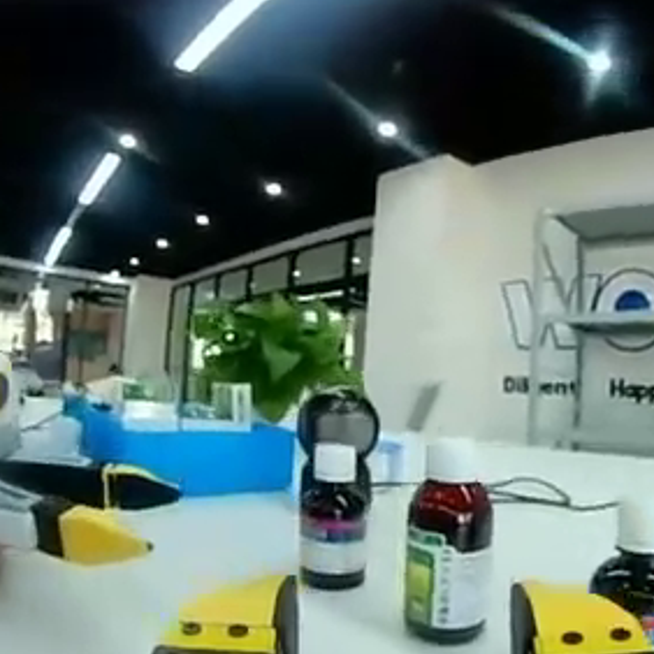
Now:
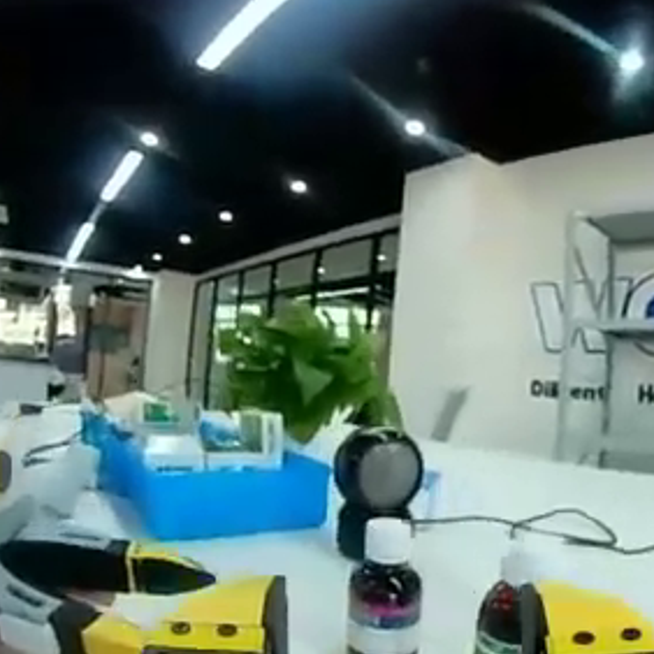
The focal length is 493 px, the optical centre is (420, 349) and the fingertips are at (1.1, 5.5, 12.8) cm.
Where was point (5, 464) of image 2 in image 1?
[3, 387]
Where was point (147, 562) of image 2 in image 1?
[121, 477]
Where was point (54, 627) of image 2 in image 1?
[34, 515]
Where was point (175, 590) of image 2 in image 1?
[145, 507]
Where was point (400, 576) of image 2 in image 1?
[346, 494]
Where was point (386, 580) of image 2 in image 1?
[332, 498]
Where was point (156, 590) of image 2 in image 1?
[129, 505]
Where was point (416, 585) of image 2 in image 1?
[362, 505]
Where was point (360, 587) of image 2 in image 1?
[309, 505]
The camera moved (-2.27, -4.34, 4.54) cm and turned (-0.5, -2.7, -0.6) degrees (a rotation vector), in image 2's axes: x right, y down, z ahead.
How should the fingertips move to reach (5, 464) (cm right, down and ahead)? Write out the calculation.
Match in image 1: (3, 387)
Lens distortion: too large to triangulate
Estimated depth ≈ 18.4 cm
Right of the camera ≈ -21.8 cm
Down from the camera ≈ 6.1 cm
From the fingertips = (right, down, depth) - fingertips = (-21.8, 6.1, 18.4) - (1.1, 5.5, 12.8) = (-22.9, 0.6, 5.6) cm
Between the fingers? no
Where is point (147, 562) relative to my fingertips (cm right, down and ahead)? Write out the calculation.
Match in image 1: (121, 477)
Lens distortion: too large to triangulate
Estimated depth ≈ 23.1 cm
Right of the camera ≈ -15.7 cm
Down from the camera ≈ 12.2 cm
From the fingertips = (right, down, depth) - fingertips = (-15.7, 12.2, 23.1) - (1.1, 5.5, 12.8) = (-16.8, 6.7, 10.3) cm
Between the fingers? no
